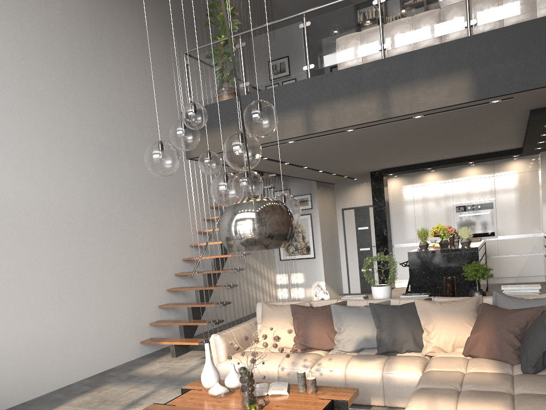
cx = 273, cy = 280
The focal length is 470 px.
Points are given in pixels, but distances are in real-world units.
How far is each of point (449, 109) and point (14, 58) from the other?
4.78 metres

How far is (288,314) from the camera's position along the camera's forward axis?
4895mm

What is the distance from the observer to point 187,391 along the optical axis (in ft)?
12.5

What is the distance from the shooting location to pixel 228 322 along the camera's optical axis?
352 inches

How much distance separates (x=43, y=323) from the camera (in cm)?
542

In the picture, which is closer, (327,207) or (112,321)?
(112,321)

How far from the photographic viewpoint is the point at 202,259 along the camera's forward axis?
27.1 ft

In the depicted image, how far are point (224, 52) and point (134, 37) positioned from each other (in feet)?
7.02

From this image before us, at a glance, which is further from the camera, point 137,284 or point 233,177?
point 137,284

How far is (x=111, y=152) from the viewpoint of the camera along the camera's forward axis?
21.2 feet

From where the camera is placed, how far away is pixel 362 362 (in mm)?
4065

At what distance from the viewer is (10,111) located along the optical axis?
517 centimetres

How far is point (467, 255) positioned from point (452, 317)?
7.74ft

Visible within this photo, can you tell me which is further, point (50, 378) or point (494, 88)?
point (50, 378)

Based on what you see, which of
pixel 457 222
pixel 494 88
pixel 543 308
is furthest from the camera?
pixel 457 222

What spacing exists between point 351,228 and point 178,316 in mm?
5207

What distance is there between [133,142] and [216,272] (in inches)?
89.0

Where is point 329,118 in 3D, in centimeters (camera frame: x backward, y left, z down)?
(-513, -62, -179)

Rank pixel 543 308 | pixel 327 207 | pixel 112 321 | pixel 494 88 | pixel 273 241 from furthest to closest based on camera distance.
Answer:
pixel 327 207 → pixel 112 321 → pixel 494 88 → pixel 543 308 → pixel 273 241

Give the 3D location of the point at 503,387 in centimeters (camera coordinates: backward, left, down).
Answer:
(-315, -156, 72)

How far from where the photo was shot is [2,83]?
5107 mm

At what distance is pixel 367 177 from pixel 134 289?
5985 millimetres

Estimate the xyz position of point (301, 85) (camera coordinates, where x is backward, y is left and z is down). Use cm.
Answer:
(-522, -32, -218)
